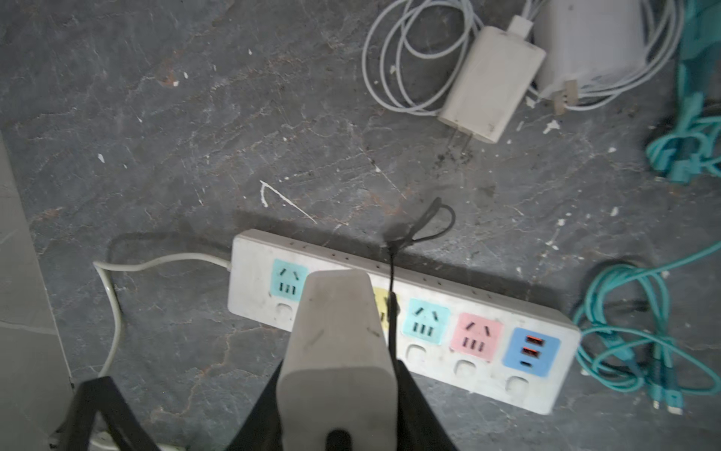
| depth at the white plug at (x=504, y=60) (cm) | 17.4 |
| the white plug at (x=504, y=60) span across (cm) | 4.6 |
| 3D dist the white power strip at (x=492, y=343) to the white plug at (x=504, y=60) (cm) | 20.0 |
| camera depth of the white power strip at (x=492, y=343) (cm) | 20.6 |
